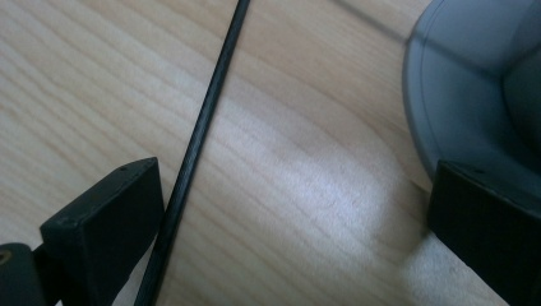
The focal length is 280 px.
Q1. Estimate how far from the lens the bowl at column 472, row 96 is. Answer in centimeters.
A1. 11.0

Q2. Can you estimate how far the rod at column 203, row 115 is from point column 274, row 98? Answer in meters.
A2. 0.029

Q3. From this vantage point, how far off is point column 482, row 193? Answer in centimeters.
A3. 6.7

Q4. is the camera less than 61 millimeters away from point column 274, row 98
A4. No.

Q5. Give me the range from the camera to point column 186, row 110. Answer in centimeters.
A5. 10.8

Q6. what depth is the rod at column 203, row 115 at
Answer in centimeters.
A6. 10.8

